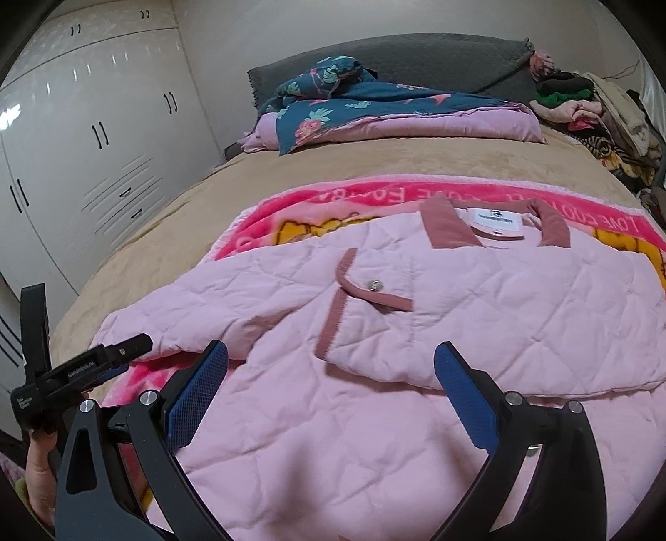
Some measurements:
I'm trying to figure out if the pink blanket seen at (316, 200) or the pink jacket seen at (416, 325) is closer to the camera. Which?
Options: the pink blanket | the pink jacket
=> the pink jacket
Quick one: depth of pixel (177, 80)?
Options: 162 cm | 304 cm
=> 162 cm
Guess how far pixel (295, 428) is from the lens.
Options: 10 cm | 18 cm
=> 18 cm
